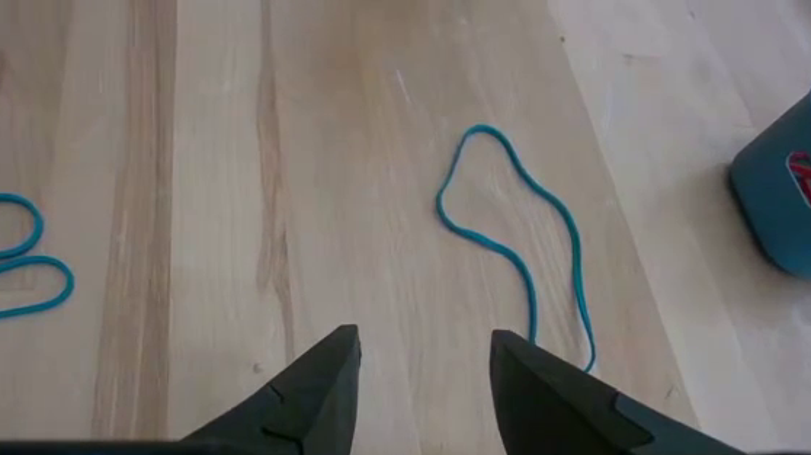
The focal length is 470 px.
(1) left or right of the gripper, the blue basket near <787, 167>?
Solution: right
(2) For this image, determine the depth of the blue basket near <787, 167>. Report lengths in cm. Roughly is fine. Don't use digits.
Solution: twenty-six centimetres
